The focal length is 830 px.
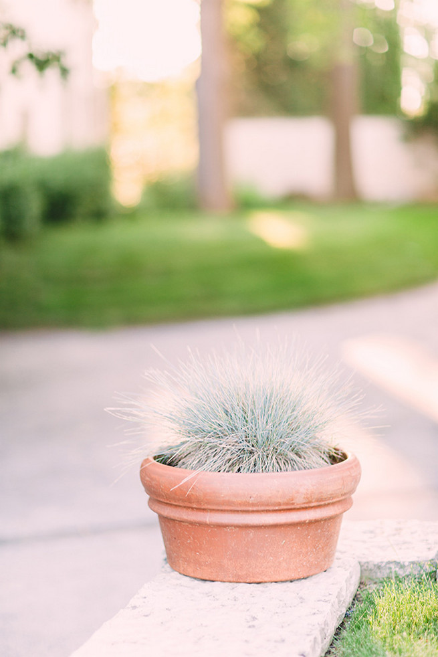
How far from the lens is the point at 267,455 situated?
9.00ft

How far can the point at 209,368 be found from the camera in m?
3.01

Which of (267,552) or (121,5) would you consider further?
(121,5)

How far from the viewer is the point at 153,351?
28.5ft

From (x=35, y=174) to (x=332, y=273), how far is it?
16.0 ft

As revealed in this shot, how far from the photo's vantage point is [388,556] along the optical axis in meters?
2.93

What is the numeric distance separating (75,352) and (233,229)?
6187 mm

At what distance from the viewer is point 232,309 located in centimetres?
1105

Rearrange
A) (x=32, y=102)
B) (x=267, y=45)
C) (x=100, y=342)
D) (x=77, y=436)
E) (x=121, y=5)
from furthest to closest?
(x=267, y=45) > (x=121, y=5) > (x=32, y=102) > (x=100, y=342) > (x=77, y=436)

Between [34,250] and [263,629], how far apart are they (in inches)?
413

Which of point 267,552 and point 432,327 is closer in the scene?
point 267,552

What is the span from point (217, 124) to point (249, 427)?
49.8ft

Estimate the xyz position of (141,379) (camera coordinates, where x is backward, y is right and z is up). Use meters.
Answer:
(-7.38, -0.69, -0.45)

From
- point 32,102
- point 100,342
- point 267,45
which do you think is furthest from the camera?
point 267,45

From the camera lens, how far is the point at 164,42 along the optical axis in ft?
89.4

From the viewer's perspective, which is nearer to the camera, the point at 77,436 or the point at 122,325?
the point at 77,436

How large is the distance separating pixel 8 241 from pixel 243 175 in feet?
44.4

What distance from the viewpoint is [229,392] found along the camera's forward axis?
2832 millimetres

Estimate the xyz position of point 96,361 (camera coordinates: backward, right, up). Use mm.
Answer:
(-8367, -1233, -334)

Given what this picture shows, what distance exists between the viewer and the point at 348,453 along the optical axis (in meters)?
2.90

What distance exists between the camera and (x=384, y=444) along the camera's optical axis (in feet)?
17.0

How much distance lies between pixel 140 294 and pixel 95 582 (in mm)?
8219

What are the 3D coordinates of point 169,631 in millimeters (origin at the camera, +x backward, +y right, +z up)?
(-2354, -140, -860)
